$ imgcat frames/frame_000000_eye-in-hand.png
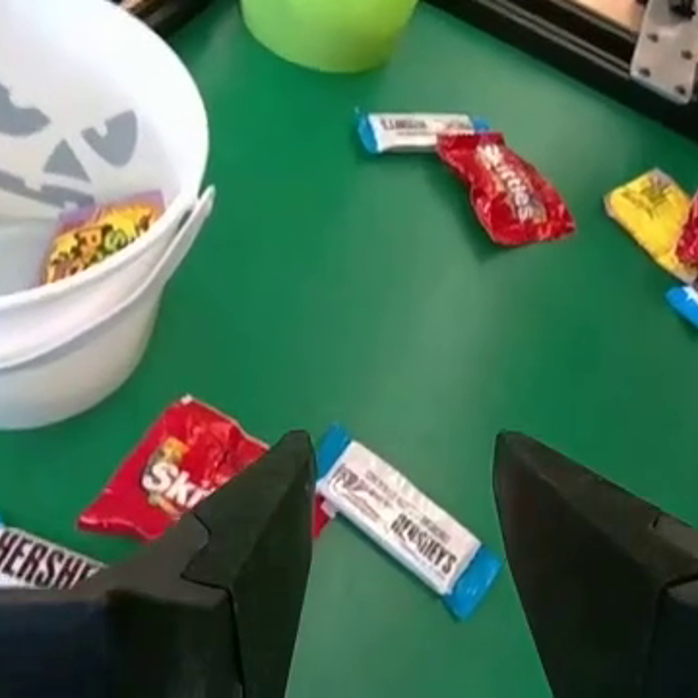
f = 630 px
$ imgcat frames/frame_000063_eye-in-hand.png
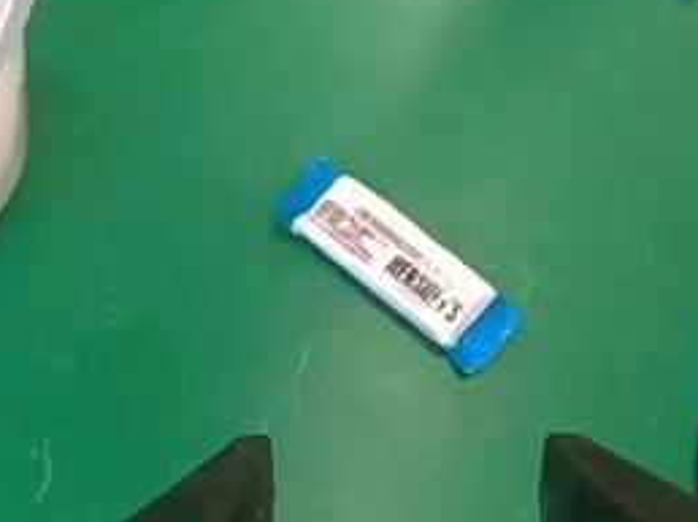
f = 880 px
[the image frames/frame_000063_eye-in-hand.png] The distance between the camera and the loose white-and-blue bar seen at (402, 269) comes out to 31.3 centimetres.
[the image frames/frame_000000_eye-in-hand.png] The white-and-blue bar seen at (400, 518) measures 3.1 centimetres across.
